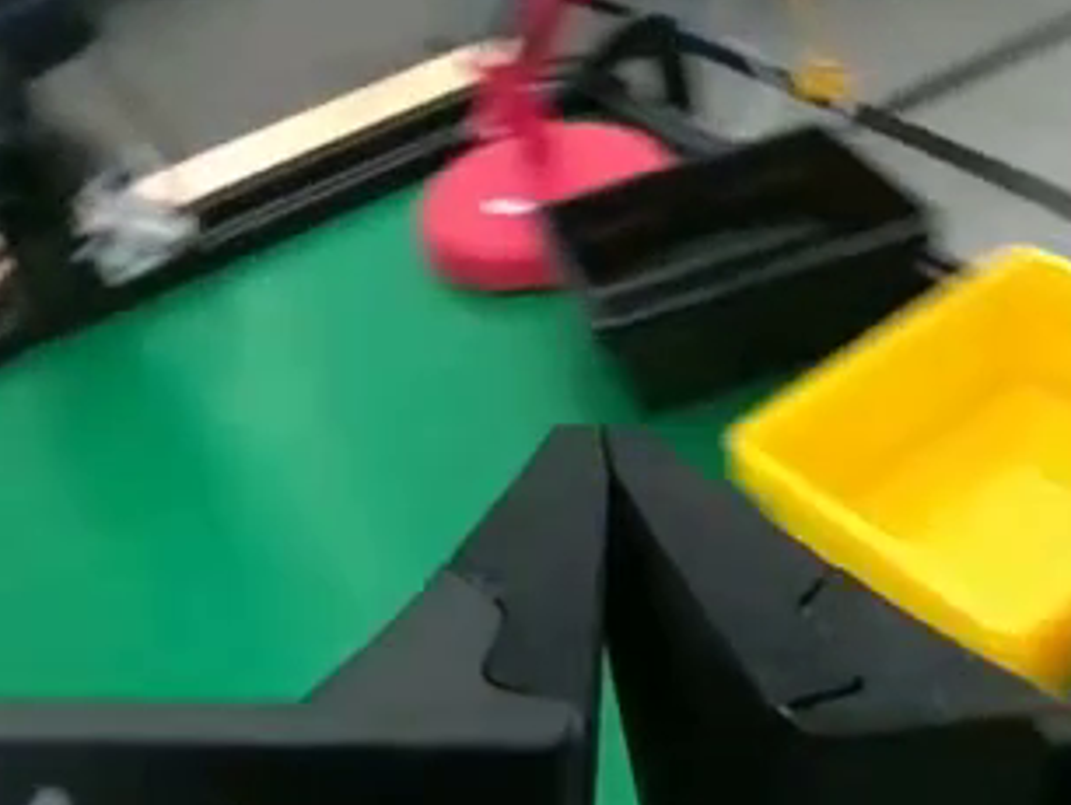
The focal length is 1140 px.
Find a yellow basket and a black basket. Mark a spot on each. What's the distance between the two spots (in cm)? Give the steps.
Yellow basket: at (1020, 460), depth ≈ 41.8 cm
Black basket: at (708, 229), depth ≈ 55.6 cm
Offset across the image ≈ 12.7 cm
Depth offset = 55.6 - 41.8 = 13.8 cm
Total distance = √(offset across the image² + depth offset²) = √(12.7² + 13.8²) = 18.8 cm
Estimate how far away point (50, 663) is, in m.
0.453
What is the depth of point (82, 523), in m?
0.520
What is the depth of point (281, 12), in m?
3.470
